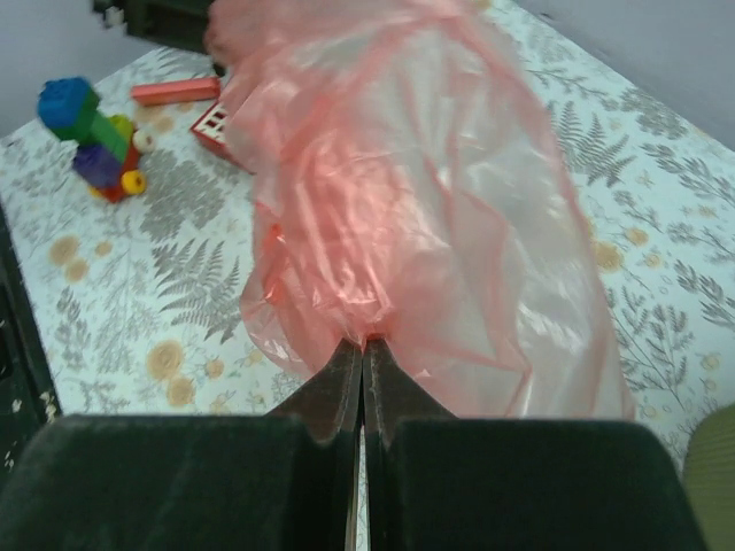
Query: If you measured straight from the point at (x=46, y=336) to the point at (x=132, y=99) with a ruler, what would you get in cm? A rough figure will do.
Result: About 35 cm
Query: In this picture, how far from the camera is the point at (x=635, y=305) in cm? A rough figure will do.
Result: About 40 cm
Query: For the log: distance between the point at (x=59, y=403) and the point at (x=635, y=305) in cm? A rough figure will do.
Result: About 57 cm
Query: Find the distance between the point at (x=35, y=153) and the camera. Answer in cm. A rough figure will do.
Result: About 62 cm
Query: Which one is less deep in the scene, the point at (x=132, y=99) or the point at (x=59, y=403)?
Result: The point at (x=59, y=403)
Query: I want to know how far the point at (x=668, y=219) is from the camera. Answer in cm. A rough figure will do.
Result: About 43 cm
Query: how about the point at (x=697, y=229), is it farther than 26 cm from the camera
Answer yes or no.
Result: Yes
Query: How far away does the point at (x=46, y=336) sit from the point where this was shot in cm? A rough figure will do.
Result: About 49 cm
